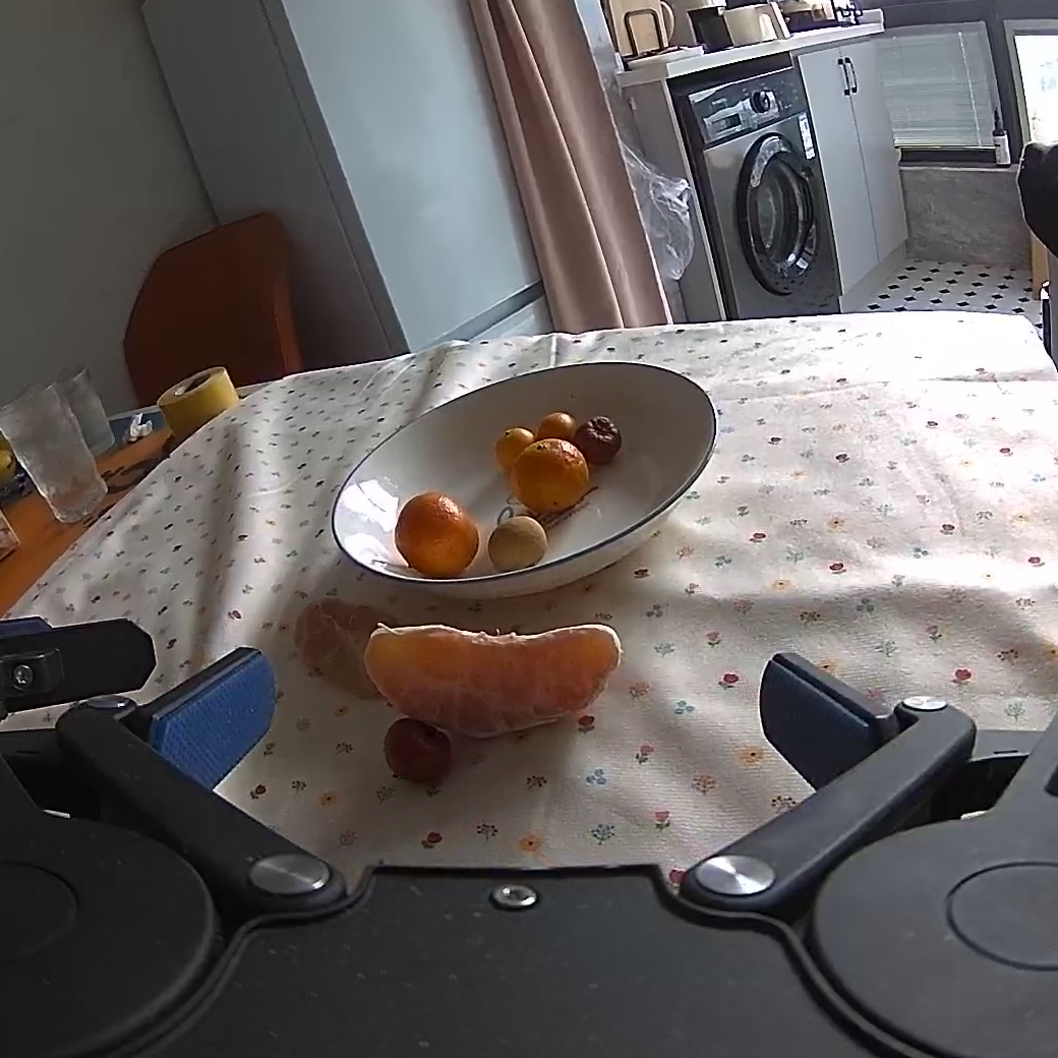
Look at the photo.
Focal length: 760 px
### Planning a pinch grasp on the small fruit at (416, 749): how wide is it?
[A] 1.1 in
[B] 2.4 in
[A]

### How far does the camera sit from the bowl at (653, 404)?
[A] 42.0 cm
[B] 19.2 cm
[A]

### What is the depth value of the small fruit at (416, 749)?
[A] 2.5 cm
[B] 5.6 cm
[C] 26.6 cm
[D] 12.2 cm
[C]

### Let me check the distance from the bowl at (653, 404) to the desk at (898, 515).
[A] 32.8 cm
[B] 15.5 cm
[B]

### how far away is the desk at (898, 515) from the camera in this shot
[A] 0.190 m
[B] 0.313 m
[B]

